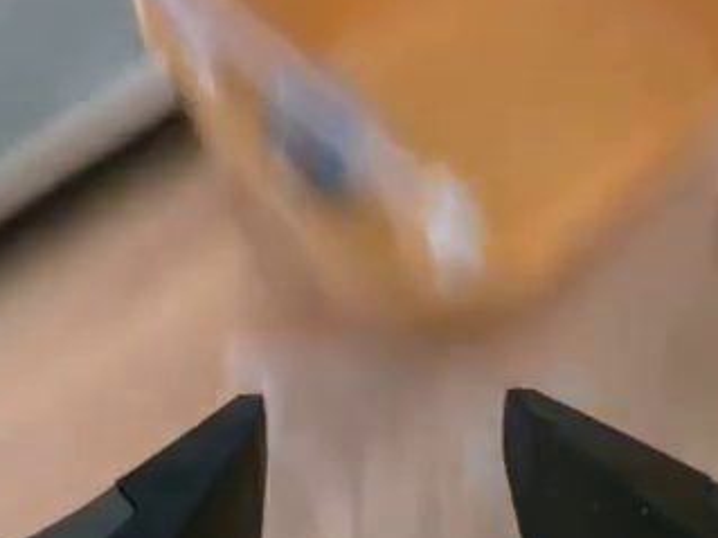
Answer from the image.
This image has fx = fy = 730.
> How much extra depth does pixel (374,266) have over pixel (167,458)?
By about 0.157 metres.
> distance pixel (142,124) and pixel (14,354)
0.130 metres or so.
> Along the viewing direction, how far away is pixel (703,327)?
0.341 metres, roughly.
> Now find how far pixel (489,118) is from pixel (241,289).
I get 0.153 metres.
